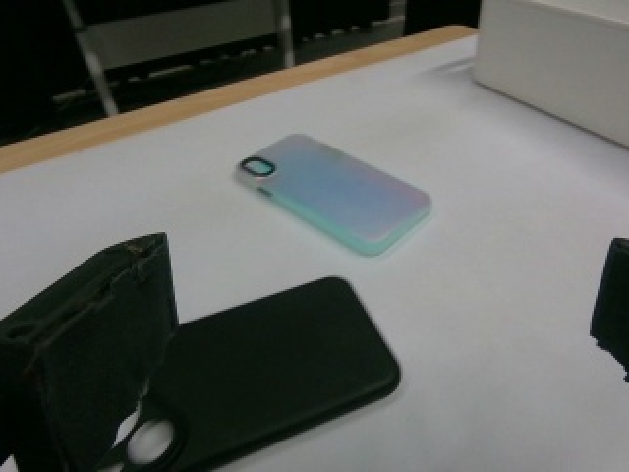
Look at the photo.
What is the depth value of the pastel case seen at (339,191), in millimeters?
Around 314mm.
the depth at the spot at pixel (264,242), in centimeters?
Around 28.6cm.
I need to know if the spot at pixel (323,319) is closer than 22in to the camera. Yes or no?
Yes.
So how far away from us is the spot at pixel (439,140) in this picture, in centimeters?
Around 37.5cm.
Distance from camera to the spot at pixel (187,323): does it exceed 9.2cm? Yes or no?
Yes.
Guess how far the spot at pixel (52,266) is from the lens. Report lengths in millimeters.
Around 280mm.
